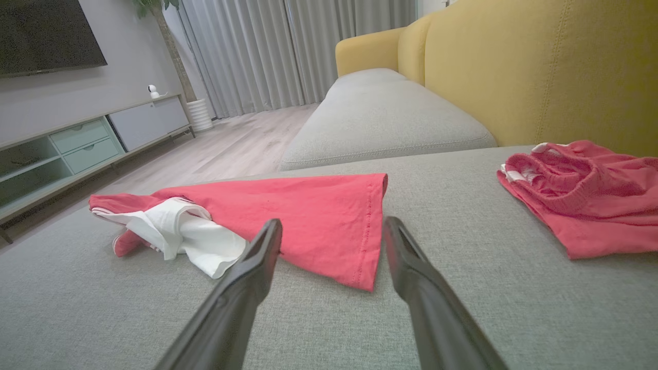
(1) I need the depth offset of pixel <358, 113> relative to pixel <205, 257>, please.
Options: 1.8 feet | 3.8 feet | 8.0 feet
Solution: 1.8 feet
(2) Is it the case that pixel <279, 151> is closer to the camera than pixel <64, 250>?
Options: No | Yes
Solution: No
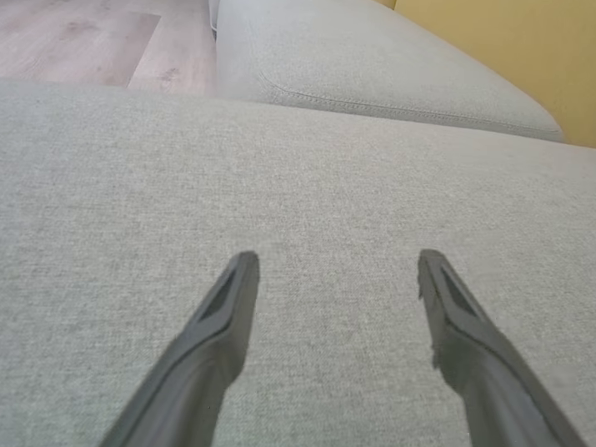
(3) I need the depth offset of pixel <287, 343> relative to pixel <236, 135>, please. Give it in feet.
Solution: -0.4 feet
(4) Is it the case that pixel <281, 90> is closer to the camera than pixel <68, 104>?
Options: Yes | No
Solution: No
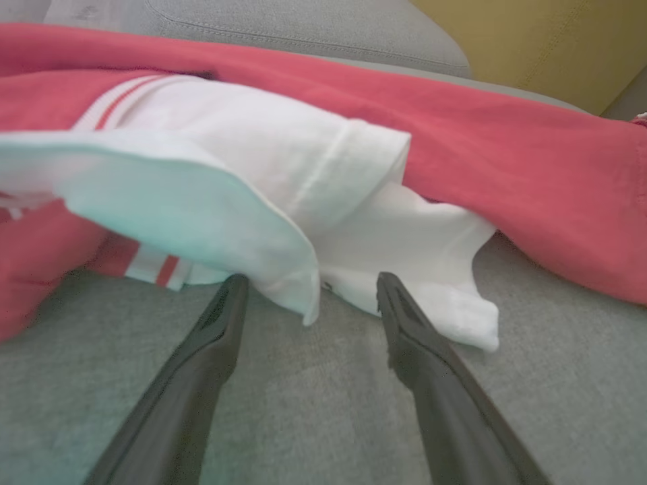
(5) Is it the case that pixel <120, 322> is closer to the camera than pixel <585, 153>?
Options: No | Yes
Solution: Yes
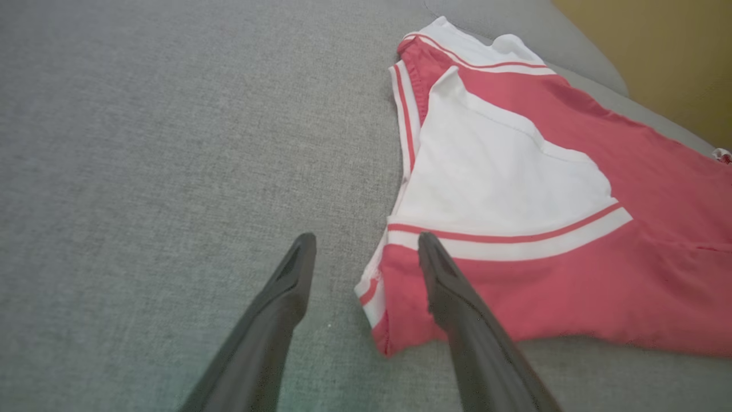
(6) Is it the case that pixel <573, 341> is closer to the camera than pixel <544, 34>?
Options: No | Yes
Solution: Yes
